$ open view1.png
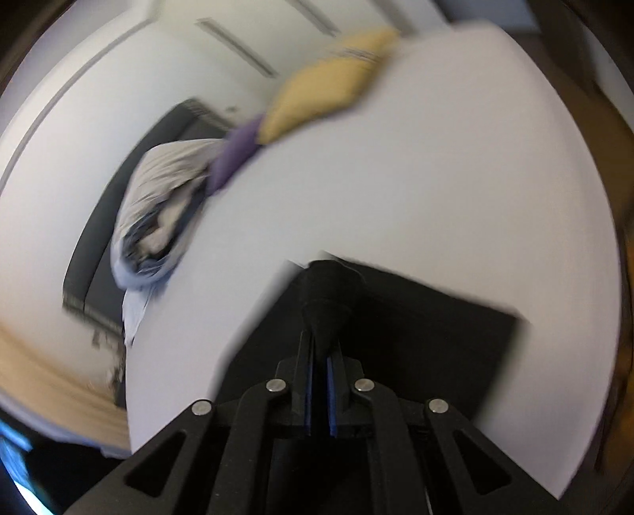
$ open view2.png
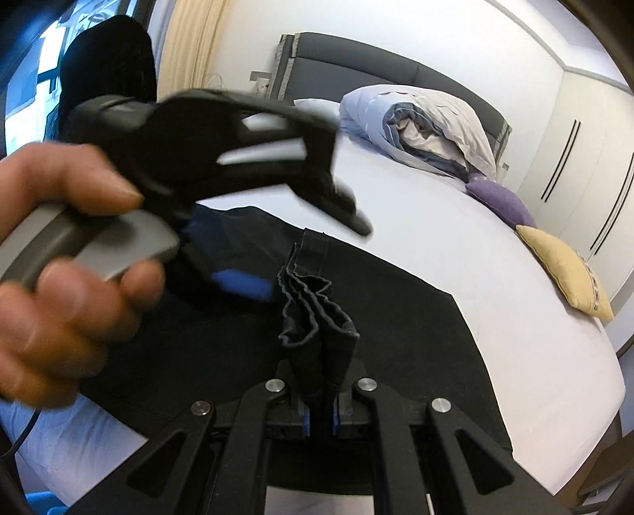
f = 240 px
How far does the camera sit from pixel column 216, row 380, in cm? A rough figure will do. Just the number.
14

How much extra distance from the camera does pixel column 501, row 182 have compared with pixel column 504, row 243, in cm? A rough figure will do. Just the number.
137

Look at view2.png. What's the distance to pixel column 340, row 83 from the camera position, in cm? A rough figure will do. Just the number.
145

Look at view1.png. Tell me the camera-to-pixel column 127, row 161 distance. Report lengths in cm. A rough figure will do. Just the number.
137

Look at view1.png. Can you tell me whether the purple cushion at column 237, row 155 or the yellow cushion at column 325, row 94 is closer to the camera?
yellow cushion

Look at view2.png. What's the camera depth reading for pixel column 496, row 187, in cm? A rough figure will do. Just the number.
82

